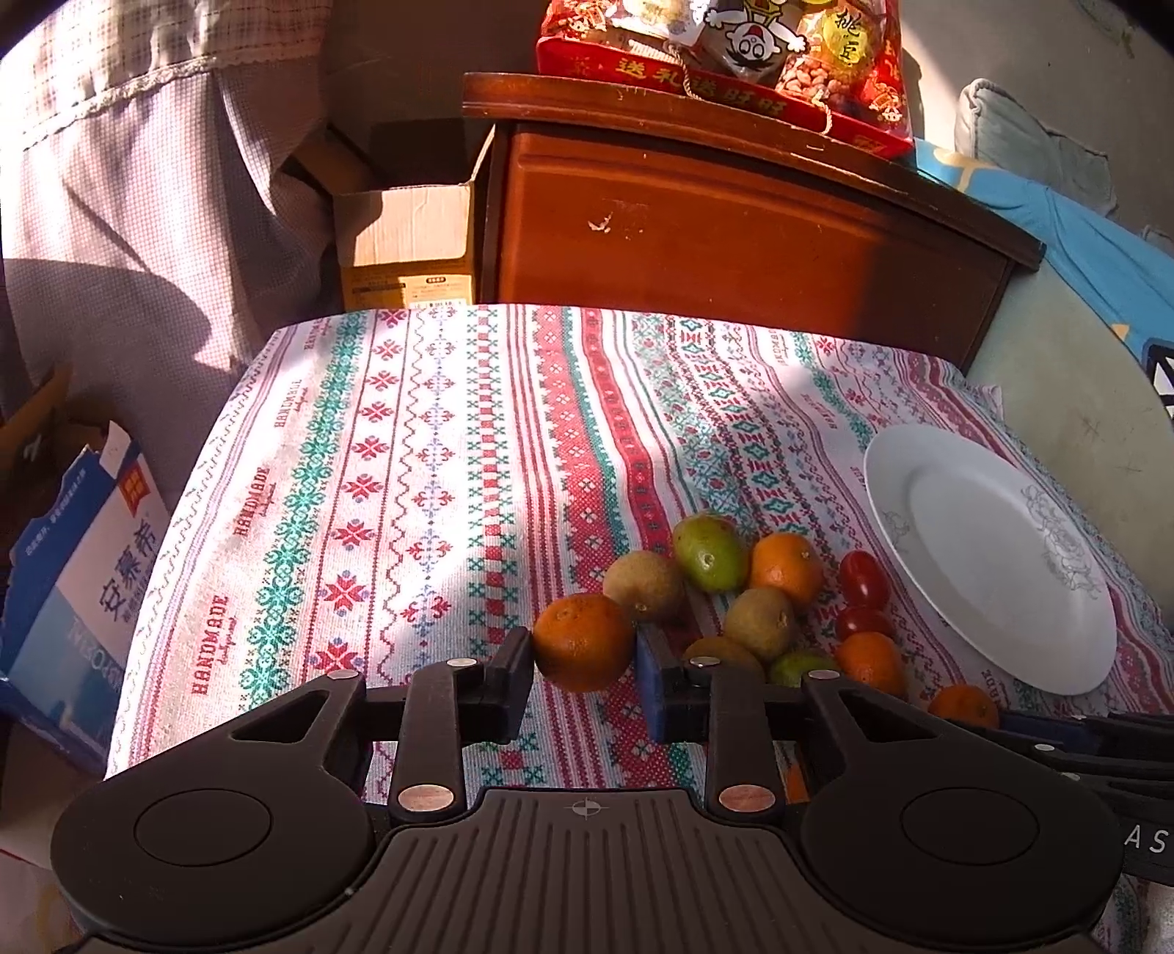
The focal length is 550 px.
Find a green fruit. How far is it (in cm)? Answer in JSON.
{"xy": [711, 555], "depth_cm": 20.3}
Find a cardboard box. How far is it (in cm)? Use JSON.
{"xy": [405, 240], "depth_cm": 42.4}
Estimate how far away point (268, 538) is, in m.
0.20
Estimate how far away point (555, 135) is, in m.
0.28
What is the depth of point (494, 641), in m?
0.18
